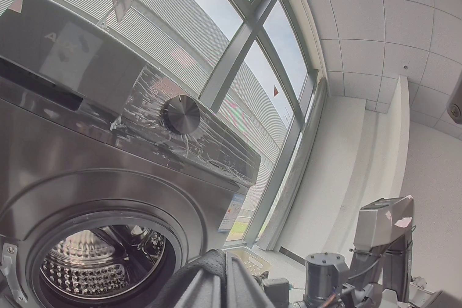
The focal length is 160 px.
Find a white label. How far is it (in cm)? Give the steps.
Pixel: (237, 202)
Endpoints: (223, 231), (240, 194)
Size in pixels = √((240 − 223)² + (231 − 194)²) = 41 px
Physical size ≈ 11.4 cm
Depth = focal length × physical size ÷ size in pixels = 160 × 11.4 ÷ 41 = 44.5 cm
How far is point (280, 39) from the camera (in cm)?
129.4
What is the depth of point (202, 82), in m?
1.010
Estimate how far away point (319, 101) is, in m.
2.096
